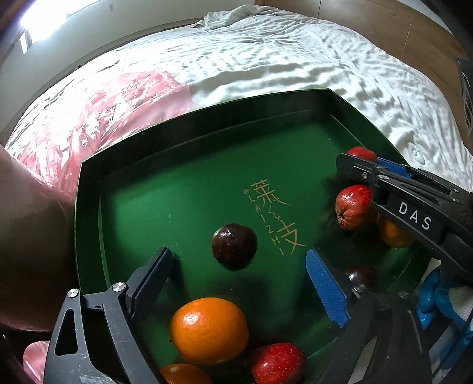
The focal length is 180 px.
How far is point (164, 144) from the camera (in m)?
0.161
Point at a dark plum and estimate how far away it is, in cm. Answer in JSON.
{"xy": [234, 247], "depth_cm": 10.0}
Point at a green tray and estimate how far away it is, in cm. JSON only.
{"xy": [89, 213], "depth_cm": 11.8}
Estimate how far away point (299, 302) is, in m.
0.099
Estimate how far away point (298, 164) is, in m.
0.157
